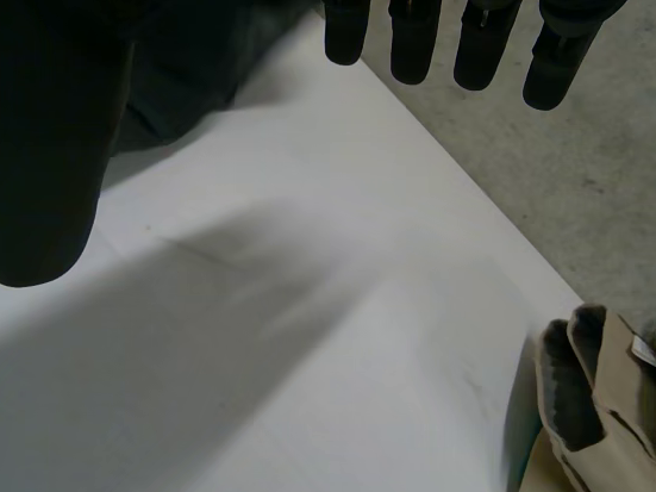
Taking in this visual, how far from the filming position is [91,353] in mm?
175

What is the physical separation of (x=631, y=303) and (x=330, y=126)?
0.49m

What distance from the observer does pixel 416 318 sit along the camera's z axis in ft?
1.10

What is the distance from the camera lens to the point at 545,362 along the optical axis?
350mm

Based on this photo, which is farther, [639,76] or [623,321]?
[639,76]

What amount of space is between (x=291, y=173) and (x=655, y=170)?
0.49 metres

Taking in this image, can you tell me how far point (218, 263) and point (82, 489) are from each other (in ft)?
0.40

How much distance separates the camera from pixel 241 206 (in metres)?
0.29

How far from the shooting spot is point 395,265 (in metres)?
0.36

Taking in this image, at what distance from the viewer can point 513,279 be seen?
514 millimetres

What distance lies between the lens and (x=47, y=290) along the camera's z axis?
0.592 ft

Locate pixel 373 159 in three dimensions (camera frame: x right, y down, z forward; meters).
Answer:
(0.044, -0.085, 0.462)

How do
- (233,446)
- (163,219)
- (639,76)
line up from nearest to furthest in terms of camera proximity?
1. (233,446)
2. (163,219)
3. (639,76)

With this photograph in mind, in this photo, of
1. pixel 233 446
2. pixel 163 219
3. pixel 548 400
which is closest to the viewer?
pixel 233 446

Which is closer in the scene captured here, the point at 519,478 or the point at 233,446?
the point at 233,446

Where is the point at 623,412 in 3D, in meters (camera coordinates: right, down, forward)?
(0.172, 0.097, 0.270)

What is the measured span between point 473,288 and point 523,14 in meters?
0.38

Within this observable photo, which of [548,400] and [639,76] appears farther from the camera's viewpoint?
[639,76]

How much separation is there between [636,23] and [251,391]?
1.962 ft

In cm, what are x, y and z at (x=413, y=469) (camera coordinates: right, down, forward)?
(4.5, 11.7, 24.4)

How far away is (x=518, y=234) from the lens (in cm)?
64.9

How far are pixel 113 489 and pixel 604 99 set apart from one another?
64.1cm

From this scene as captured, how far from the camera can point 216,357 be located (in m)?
0.21
